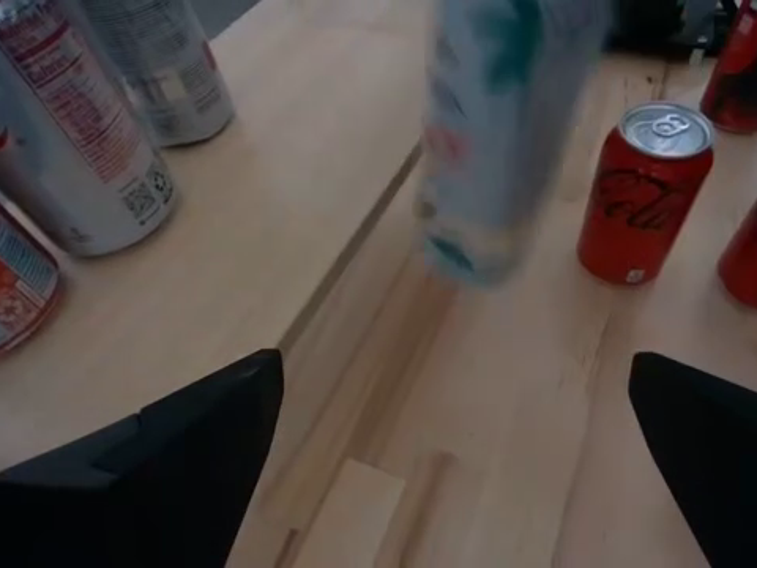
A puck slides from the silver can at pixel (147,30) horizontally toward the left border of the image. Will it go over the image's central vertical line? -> No.
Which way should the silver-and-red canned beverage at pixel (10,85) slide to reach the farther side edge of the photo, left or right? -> Right.
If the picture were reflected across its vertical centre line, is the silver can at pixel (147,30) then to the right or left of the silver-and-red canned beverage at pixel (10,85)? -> Left.
